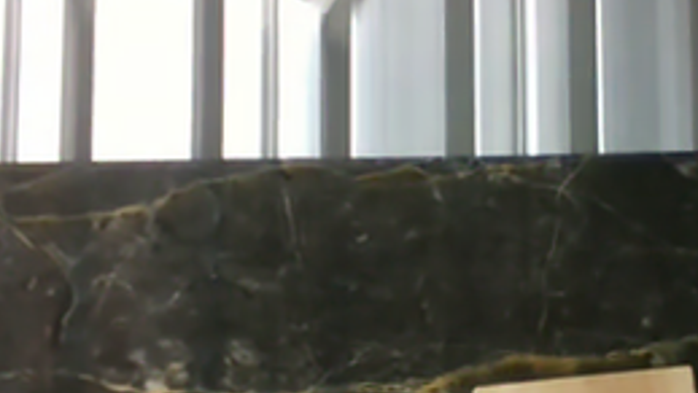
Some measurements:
What distance is the surface at [68, 391] from the camera at?
Answer:
The surface at [68, 391] sits about 38.5 centimetres away.
Work out how far the surface at [6, 227] is from the camera's viewpoint.
Answer:
The surface at [6, 227] sits about 39.5 centimetres away.
How far is the surface at [203, 327] from the surface at [615, 14]?
Answer:
~16.6 centimetres
What's the depth of the surface at [160, 49] in this frame?
Answer:
40.3 centimetres, roughly.
What's the depth to the surface at [68, 329]?
Answer:
The depth is 38.8 centimetres.
